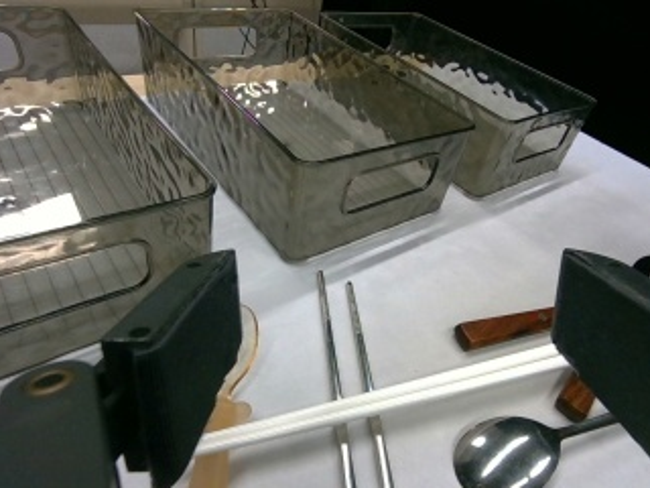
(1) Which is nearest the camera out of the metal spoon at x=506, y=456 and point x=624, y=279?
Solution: Point x=624, y=279, it seems.
